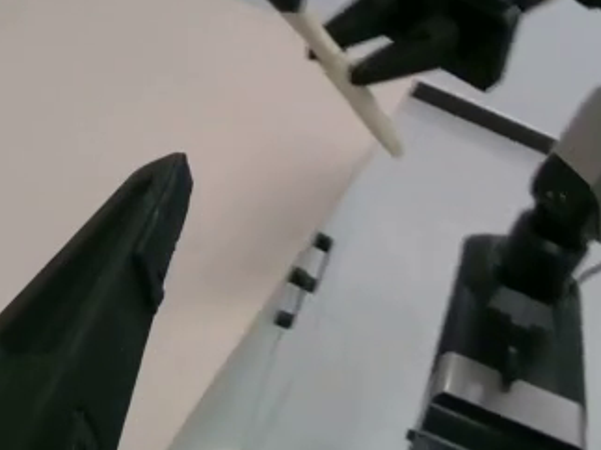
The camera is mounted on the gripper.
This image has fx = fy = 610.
distance from the surface at x=45, y=404 to the surface at x=237, y=225 is roughly 55.4 cm
The distance between the lens and the surface at x=13, y=344 is 8.7 cm.
From the lens, the surface at x=45, y=404 is about 7.7 cm away.
The surface at x=200, y=335 lies at a distance from the surface at x=43, y=346 of about 42.9 cm.
In this image, the depth of the surface at x=200, y=335 is roughly 50.9 cm.
The distance from the surface at x=13, y=344 to the surface at x=2, y=387 is 0.9 cm.
The distance from the camera to the surface at x=2, y=387 comes out to 7.9 cm.
